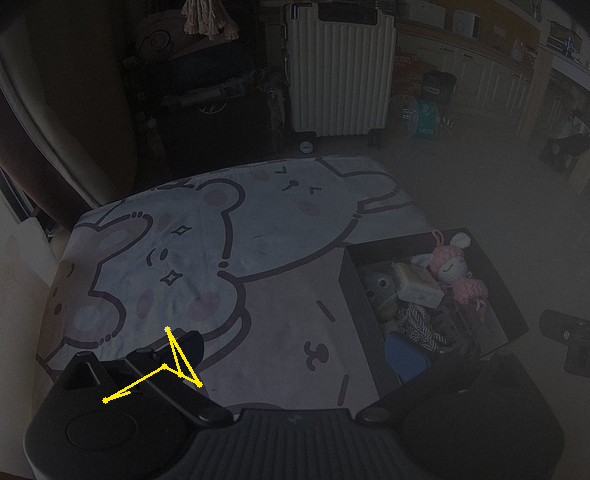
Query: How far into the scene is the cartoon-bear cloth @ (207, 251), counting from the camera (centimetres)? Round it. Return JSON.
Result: {"answer_cm": 42}
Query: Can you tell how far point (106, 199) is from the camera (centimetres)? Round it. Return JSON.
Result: {"answer_cm": 51}
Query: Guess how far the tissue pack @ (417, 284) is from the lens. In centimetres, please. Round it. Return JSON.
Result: {"answer_cm": 30}
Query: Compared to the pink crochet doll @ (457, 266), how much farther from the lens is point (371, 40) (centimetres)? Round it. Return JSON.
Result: {"answer_cm": 28}
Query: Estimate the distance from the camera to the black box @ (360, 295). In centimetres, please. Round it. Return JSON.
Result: {"answer_cm": 29}
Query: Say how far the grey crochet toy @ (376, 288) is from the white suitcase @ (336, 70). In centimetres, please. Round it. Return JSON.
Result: {"answer_cm": 76}
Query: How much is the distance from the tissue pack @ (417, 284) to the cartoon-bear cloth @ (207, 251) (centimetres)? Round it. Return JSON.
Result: {"answer_cm": 31}
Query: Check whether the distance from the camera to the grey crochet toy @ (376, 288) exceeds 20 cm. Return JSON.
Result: {"answer": true}
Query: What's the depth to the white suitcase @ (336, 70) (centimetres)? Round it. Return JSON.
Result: {"answer_cm": 70}
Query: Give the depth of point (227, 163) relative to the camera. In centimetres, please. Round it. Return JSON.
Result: {"answer_cm": 82}
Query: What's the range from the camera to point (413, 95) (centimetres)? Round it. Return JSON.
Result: {"answer_cm": 103}
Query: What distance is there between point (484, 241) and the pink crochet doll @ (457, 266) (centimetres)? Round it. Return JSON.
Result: {"answer_cm": 47}
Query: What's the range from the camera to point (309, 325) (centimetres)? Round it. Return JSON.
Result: {"answer_cm": 34}
